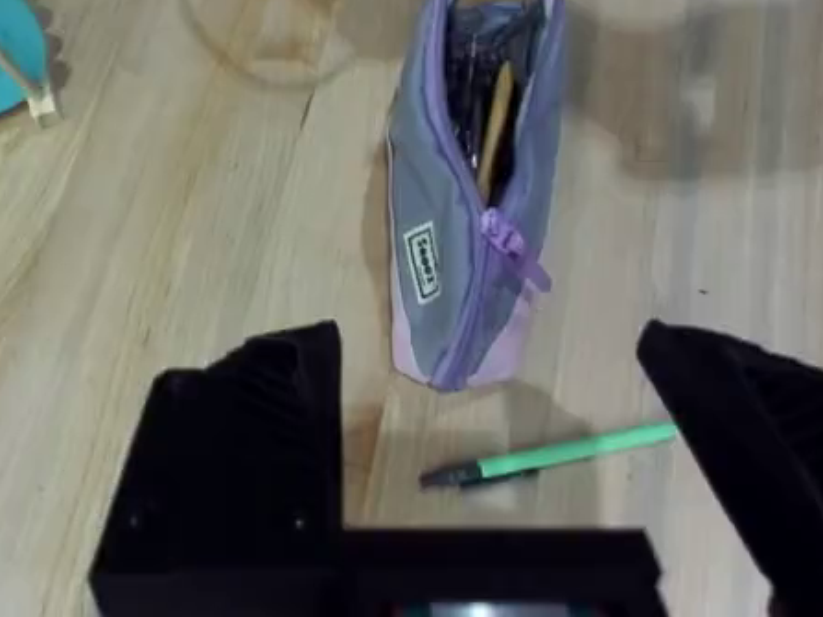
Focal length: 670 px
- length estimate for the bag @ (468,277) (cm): 22.6
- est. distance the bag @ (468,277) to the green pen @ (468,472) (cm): 11.5
